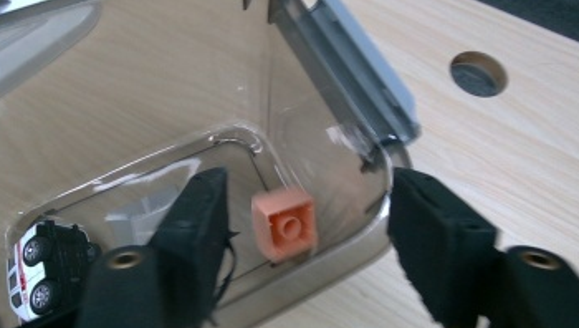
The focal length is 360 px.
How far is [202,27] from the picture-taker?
0.201 metres

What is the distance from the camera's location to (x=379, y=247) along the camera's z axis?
0.121m

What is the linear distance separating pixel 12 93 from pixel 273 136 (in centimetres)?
15.7

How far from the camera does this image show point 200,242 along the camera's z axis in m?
0.073

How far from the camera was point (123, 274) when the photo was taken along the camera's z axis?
63mm

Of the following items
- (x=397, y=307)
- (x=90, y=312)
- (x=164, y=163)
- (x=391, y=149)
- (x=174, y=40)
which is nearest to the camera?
(x=90, y=312)

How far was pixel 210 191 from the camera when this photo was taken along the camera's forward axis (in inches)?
3.54

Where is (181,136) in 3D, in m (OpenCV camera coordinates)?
(-0.085, -0.021, 0.279)

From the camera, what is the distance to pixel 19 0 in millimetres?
327

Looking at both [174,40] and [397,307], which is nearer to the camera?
[174,40]

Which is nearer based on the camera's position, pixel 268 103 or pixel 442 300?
pixel 442 300

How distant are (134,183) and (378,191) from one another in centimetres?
19.2

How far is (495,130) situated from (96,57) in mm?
290

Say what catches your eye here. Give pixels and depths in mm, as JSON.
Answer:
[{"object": "container", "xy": [134, 78], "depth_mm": 214}, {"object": "grey latch", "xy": [359, 63], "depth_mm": 157}, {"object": "small orange brick", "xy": [285, 224], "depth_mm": 223}]

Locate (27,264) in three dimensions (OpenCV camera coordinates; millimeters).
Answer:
(-147, 56, 194)

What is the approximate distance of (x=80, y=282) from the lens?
207mm

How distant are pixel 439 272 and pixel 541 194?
0.249 meters

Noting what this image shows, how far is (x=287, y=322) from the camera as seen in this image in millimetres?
227
